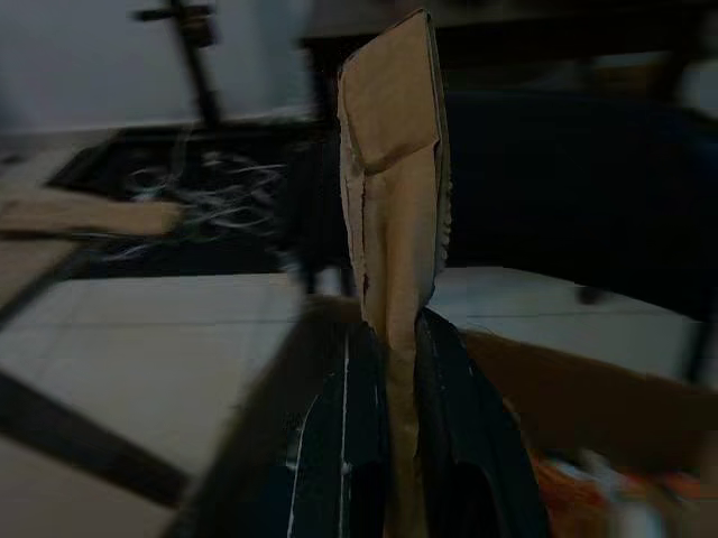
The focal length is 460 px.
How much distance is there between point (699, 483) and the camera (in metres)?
0.40

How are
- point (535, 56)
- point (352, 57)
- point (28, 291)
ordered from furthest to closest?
point (535, 56) > point (28, 291) > point (352, 57)

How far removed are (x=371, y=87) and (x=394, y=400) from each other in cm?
8.9

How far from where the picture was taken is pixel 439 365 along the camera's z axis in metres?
0.08

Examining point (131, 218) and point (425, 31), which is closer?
point (425, 31)

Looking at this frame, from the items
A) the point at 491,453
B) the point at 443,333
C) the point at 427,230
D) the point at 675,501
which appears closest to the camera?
the point at 491,453

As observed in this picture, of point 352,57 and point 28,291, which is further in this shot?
point 28,291

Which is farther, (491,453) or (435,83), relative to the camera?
(435,83)

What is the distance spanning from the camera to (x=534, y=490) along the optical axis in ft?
0.22

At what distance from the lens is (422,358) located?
8.7 cm

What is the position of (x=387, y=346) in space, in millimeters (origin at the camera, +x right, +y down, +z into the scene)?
(6, 17, 97)

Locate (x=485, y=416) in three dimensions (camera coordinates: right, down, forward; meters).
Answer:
(0.021, 0.024, 0.075)

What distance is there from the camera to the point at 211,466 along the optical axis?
1.193ft

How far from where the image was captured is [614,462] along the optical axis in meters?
0.45

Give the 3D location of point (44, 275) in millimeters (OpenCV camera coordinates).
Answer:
(-210, 5, 312)

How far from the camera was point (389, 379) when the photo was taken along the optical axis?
93mm

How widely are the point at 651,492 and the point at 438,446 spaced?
1.490 ft

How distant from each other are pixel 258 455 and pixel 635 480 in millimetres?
350

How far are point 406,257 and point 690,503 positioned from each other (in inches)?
17.05

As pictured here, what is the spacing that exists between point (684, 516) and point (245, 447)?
0.37m

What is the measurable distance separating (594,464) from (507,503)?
0.46 m

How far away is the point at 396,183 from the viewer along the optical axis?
0.398ft

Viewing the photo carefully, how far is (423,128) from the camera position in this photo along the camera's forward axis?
4.83 inches
